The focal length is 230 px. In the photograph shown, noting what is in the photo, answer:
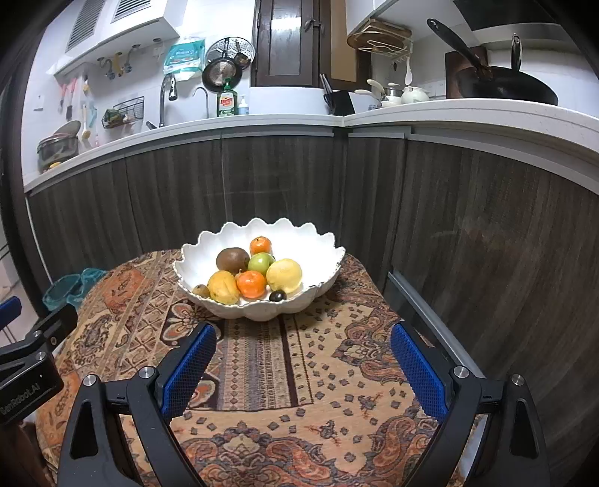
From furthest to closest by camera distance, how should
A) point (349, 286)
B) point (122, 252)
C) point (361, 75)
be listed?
point (361, 75) > point (122, 252) > point (349, 286)

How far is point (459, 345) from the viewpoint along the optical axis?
1.039ft

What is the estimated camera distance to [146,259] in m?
0.467

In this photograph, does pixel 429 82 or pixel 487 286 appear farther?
pixel 429 82

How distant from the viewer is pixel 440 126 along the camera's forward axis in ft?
0.996

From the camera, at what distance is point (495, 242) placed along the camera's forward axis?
24.1 centimetres

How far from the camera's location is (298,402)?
212mm

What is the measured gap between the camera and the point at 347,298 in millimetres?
370

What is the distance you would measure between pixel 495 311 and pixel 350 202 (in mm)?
621

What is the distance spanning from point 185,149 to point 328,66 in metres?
1.078

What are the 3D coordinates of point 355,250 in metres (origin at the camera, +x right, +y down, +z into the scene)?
(0.179, -0.027, 0.775)

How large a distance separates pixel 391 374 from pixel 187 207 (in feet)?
2.701

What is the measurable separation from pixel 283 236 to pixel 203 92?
3.665 ft

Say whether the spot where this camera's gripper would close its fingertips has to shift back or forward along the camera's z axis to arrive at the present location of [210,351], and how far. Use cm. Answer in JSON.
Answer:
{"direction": "back", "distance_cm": 2.8}

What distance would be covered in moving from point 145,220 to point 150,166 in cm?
21.7

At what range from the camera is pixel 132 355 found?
0.772 feet

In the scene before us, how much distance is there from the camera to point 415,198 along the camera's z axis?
0.430 meters

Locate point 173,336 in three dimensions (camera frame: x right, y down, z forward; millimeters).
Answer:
(-186, 113, 281)

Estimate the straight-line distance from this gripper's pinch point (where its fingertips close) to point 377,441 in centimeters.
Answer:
16.1

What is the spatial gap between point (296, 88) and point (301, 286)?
121.9 cm

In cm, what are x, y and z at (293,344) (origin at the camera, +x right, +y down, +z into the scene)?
(-1.2, 11.2, 28.5)

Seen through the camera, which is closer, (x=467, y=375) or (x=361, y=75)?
(x=467, y=375)

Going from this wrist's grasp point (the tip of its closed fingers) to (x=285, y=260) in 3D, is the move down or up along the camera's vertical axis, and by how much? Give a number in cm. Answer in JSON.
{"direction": "up", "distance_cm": 3.3}

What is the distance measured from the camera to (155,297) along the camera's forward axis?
1.154ft

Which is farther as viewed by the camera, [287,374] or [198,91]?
[198,91]

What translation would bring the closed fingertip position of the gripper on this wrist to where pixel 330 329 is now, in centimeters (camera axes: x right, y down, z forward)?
(3.8, 6.3, 17.9)

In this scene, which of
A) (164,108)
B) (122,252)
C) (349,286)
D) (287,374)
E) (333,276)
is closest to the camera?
(287,374)
